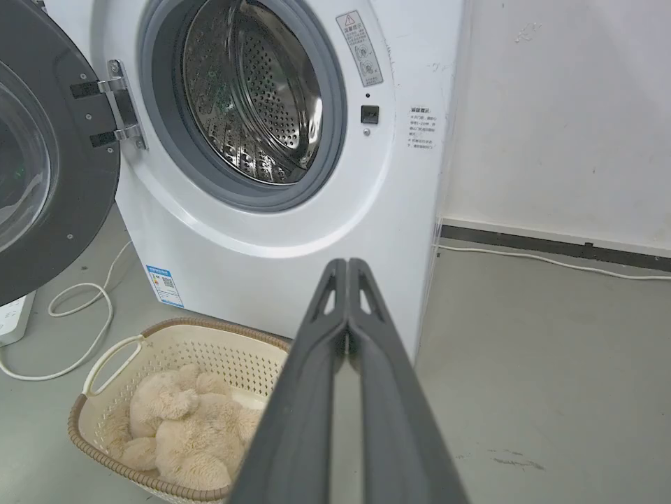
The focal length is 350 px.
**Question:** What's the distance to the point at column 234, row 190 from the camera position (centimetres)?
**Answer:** ~58.4 cm

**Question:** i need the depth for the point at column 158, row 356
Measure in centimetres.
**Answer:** ~59.3 cm

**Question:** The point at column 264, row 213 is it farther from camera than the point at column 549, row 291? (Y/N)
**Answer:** N

